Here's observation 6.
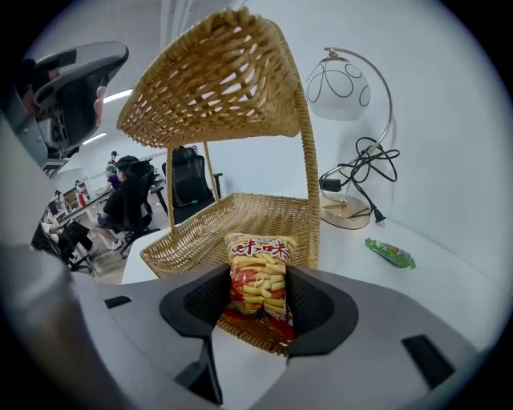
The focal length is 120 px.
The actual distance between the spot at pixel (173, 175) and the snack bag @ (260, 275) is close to 1570 millimetres.
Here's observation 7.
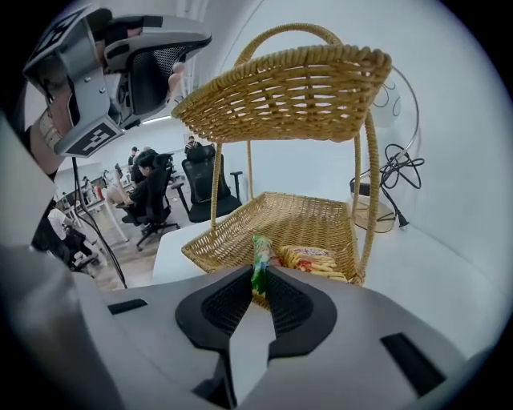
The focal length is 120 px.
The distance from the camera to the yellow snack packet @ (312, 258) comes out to 108 millimetres.
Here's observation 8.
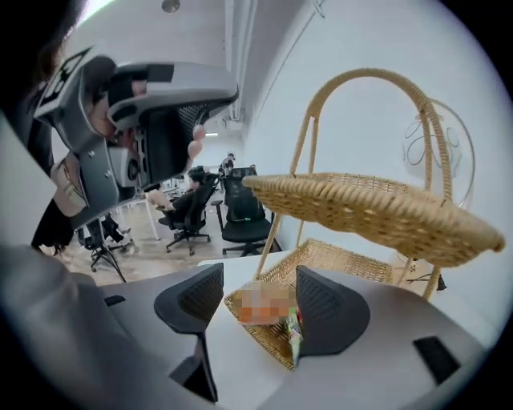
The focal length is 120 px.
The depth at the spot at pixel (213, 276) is 75 millimetres.
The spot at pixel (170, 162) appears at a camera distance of 100 millimetres.
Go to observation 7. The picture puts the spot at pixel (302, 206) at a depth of 283 millimetres.
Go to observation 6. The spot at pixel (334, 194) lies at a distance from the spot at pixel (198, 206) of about 1228 millimetres.
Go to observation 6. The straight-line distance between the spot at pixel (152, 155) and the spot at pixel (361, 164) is 6158 millimetres.
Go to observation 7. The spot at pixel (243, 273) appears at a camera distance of 89 millimetres.
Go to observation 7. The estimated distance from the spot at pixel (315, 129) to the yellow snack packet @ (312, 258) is 112 millimetres.
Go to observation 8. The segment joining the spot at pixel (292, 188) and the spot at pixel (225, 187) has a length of 1533 millimetres.
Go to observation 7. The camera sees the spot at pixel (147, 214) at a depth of 1075 millimetres.
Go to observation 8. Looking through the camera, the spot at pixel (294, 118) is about 862 millimetres away.
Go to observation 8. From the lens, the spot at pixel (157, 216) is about 2383 millimetres away.
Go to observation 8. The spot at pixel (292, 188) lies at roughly 63 millimetres from the camera.
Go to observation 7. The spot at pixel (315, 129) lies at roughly 68 millimetres from the camera.
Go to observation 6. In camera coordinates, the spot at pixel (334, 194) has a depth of 315 millimetres.
